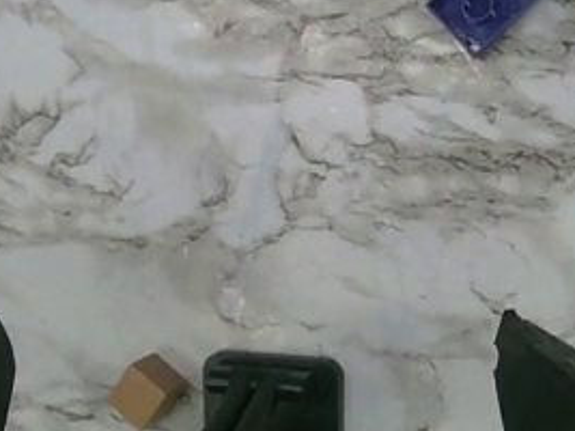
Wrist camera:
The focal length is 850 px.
[request] Quick one: depth of point (276, 272)?
[reply] Approximately 412 mm
[request] Estimate depth: point (209, 39).
[reply] Approximately 415 mm
[request] Say how much deeper point (141, 207) sits than point (565, 74).
[reply] Approximately 72 mm
[request] What's the camera's distance to point (479, 345)?
[reply] Approximately 382 mm
[request] Quick one: depth of point (309, 197)?
[reply] Approximately 403 mm
[request] Distance from point (276, 272) to point (565, 74)?
[reply] Approximately 160 mm
